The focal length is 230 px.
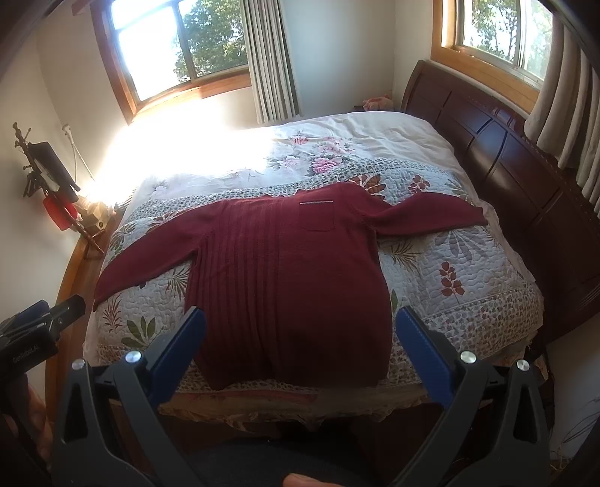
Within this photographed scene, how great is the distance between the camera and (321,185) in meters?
0.732

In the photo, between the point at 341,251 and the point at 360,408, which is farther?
the point at 360,408

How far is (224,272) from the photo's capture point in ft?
1.617

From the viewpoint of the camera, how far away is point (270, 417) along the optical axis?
631mm

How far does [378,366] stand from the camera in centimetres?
42.5

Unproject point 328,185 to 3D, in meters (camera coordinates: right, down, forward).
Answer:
(0.078, -0.177, 0.656)

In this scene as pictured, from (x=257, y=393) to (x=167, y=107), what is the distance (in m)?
2.315

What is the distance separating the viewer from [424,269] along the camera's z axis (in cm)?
53.7

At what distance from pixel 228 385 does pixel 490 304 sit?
2.215 ft

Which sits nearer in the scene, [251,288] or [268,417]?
[251,288]

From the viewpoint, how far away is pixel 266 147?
1.237 m

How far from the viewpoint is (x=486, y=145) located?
762 mm

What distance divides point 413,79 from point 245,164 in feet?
4.465

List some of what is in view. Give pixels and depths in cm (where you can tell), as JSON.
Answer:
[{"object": "headboard", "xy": [525, 168]}, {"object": "flat sweater", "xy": [293, 277], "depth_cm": 46.8}]

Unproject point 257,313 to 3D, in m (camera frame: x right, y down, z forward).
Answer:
(-0.087, 0.134, 0.438)

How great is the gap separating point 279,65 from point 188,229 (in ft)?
5.318

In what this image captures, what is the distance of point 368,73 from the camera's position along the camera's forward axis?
1.613 m

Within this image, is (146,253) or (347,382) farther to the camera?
(146,253)
